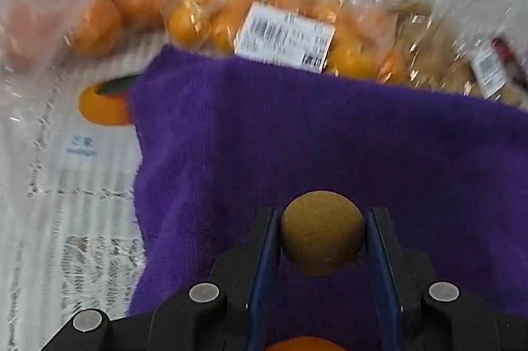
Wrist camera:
<question>For my lab report, what is the width of the smaller brown kiwi, in cm?</question>
<answer>2.6 cm.</answer>
<question>Is it the smaller brown kiwi or the purple towel that's farther from the camera?</question>
<answer>The purple towel.</answer>
